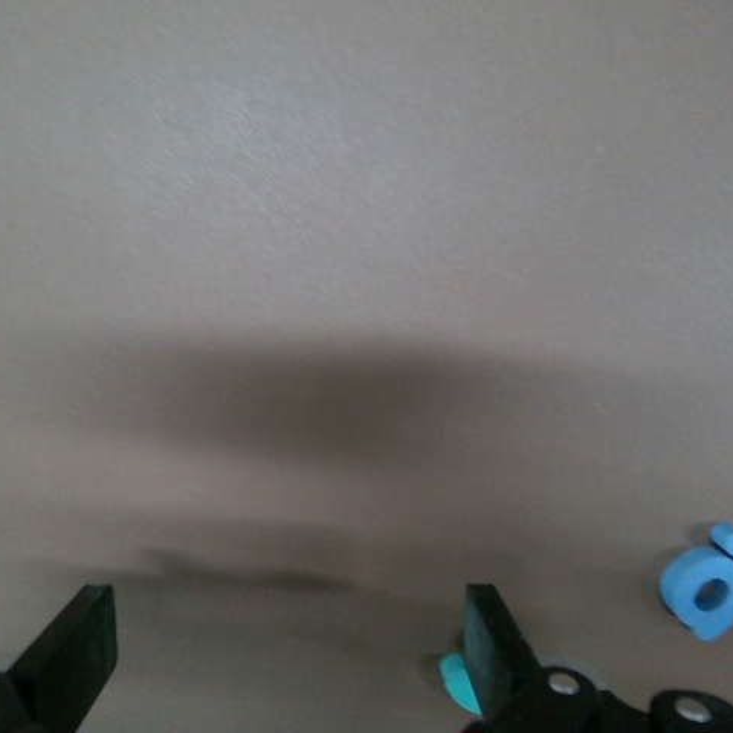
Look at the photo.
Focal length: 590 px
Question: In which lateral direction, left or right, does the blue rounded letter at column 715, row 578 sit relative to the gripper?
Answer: right

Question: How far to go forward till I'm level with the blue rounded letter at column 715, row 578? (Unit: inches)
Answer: 0.5 inches

